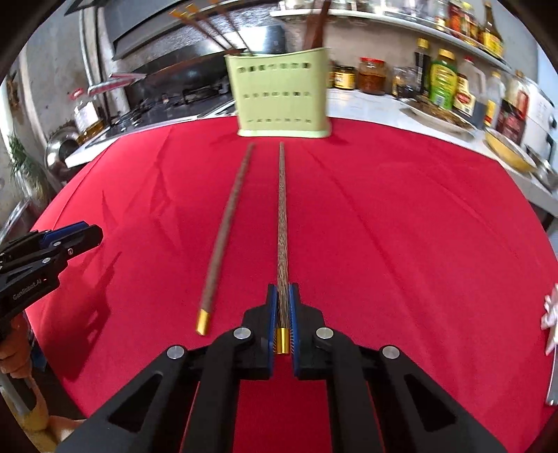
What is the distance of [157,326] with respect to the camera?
121mm

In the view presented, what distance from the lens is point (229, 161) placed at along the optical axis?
0.254 meters

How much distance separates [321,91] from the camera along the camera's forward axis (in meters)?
0.234

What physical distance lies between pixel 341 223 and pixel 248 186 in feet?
0.334

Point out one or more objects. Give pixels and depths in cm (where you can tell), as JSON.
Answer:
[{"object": "green perforated utensil holder", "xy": [281, 96], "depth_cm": 24.7}, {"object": "red tablecloth", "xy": [401, 223], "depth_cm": 16.6}, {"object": "yellow bowl", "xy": [507, 150]}]

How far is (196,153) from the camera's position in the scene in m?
0.282

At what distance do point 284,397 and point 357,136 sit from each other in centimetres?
32.7

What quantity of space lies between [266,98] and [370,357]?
0.307 m

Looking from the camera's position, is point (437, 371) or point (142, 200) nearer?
point (437, 371)

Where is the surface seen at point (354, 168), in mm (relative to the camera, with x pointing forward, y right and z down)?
(224, 82, -78)

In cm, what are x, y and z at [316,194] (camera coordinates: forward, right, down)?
(19.7, 3.3, -4.1)

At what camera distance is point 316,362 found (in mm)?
69

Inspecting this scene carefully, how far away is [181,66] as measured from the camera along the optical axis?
38.4 cm

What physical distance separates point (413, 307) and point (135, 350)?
192 mm

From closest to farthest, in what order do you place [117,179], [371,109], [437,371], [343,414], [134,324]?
[343,414]
[437,371]
[134,324]
[117,179]
[371,109]

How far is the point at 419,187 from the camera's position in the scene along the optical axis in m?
0.197

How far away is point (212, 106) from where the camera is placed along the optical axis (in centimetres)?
47.3

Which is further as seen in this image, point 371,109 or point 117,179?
point 371,109
